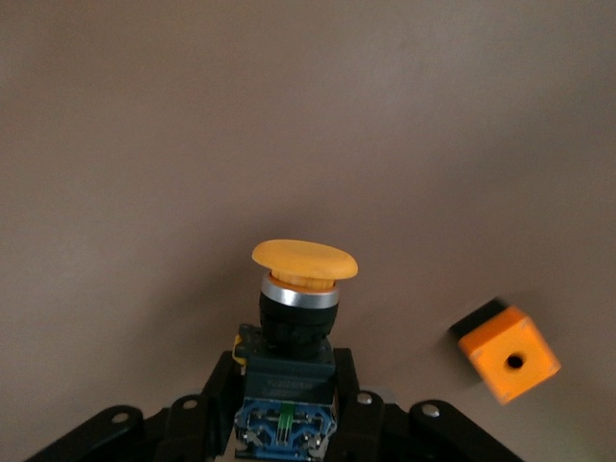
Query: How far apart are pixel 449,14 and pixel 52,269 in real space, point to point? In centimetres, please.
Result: 53.3 centimetres.
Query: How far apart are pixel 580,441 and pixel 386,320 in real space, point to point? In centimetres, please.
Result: 32.4 centimetres.
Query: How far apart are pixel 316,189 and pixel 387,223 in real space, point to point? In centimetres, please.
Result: 9.2 centimetres.
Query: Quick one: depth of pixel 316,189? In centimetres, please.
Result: 42.5 centimetres.
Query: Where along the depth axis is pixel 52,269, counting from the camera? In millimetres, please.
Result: 440 millimetres.
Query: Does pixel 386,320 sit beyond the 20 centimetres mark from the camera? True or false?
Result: True.
